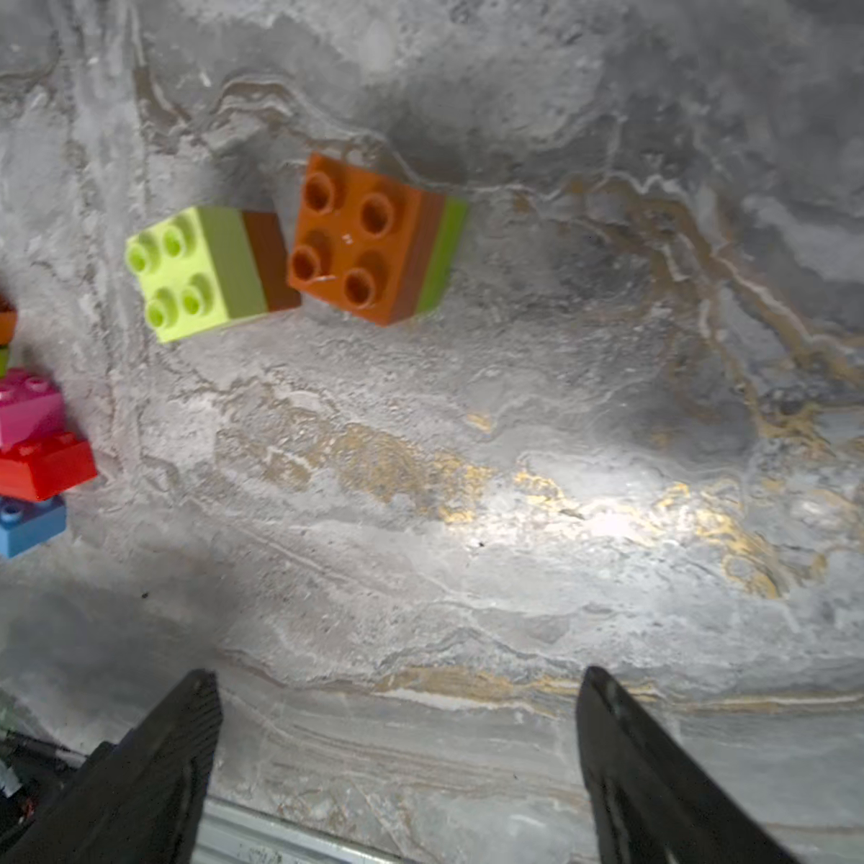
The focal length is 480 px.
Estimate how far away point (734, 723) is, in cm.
15.3
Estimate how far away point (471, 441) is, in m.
0.163
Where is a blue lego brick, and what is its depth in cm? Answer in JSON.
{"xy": [11, 523], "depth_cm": 25.5}
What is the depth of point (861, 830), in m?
0.146
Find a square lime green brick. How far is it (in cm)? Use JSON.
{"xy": [188, 259], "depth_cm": 14.3}
